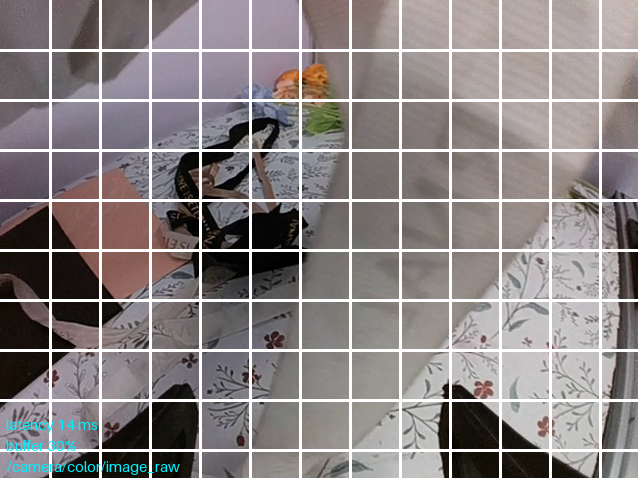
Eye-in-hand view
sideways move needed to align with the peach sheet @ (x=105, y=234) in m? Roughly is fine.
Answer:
Left by 0.25 m
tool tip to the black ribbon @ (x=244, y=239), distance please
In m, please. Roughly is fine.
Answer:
About 0.24 m
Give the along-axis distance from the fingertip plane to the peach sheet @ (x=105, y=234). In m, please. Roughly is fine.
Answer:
About 0.25 m
